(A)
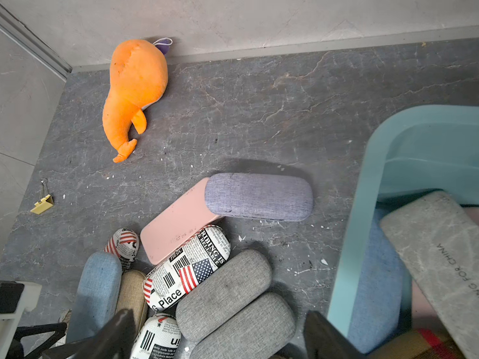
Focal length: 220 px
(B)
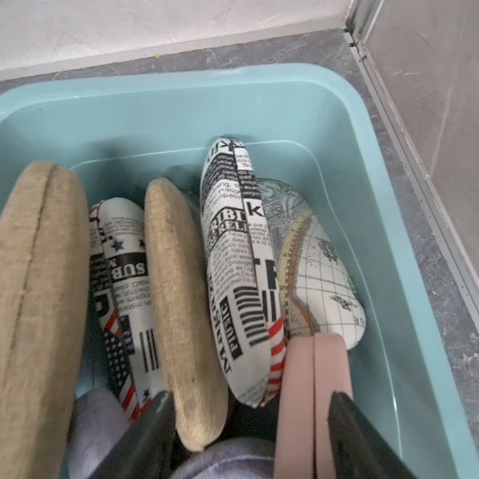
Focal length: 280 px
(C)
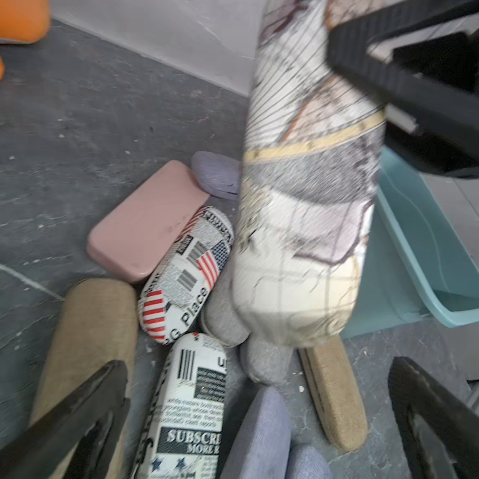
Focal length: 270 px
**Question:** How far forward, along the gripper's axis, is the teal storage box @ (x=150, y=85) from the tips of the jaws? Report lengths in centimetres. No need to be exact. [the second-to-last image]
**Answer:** 12 centimeters

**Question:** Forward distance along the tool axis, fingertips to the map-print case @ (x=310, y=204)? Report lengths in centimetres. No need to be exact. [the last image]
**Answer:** 4 centimeters

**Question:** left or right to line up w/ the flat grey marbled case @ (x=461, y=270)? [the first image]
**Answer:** right

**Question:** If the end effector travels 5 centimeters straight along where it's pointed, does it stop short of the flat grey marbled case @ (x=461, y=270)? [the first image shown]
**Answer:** yep

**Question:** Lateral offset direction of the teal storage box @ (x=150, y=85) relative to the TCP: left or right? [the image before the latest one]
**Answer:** left

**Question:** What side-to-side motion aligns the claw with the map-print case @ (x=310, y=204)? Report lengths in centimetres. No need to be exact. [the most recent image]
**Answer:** right 2 centimeters

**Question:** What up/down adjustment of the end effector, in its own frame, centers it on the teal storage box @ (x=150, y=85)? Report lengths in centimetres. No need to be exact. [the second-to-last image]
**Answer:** up 9 centimeters

